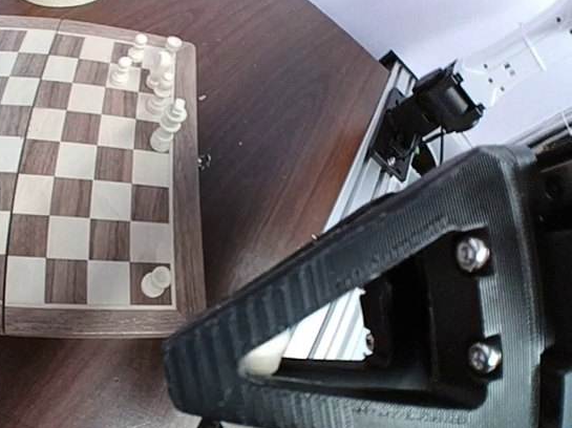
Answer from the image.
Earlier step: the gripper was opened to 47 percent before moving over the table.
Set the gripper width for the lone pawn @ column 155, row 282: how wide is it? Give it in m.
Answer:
0.017 m.
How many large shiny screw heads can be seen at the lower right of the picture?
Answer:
There are two large shiny screw heads.
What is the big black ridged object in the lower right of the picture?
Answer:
It is a finger of the robot's gripper.
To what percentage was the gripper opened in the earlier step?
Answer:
47 percent
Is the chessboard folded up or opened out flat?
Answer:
The chessboard is opened out flat.
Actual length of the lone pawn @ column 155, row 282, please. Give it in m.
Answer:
0.025 m.
